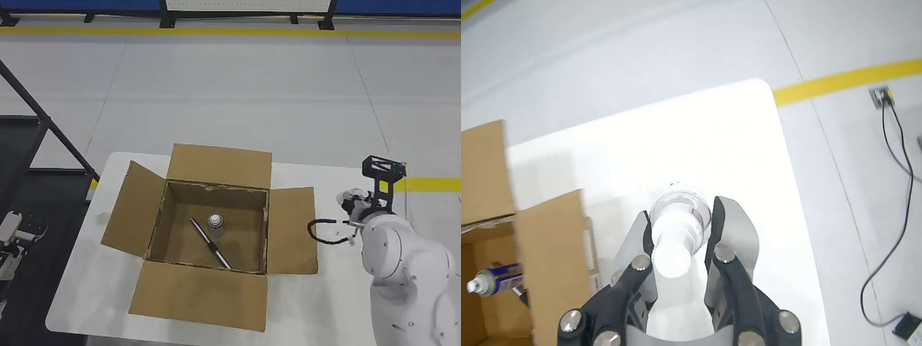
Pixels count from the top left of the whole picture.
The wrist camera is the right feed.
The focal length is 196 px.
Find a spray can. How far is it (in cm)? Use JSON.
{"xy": [493, 281], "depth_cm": 29.7}
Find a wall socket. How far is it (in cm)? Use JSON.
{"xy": [880, 97], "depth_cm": 91.8}
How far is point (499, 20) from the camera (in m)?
1.173
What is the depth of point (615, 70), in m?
1.060
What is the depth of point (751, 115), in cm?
37.2
